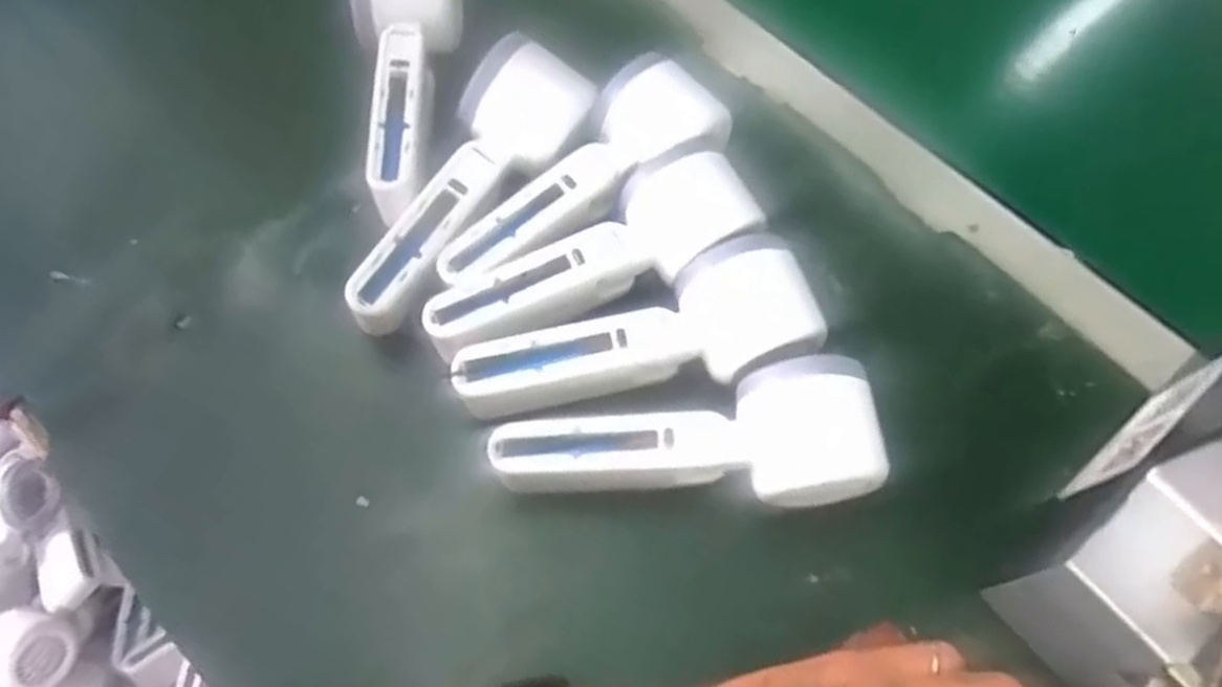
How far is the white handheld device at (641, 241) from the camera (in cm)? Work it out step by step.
Edges: (442, 357), (737, 178)
True size ≈ 16.5 cm
Size in the image = √((737 - 442)² + (357 - 178)²) = 345 px
Focal length ≈ 840 px
Distance from the camera = focal length × true size / size in the image = 840 × 16.5 / 345 = 40.2 cm
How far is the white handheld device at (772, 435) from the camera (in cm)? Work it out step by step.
Edges: (501, 481), (874, 397)
True size ≈ 17.0 cm
Size in the image = √((874 - 501)² + (481 - 397)²) = 382 px
Distance from the camera = focal length × true size / size in the image = 840 × 17.0 / 382 = 37.4 cm
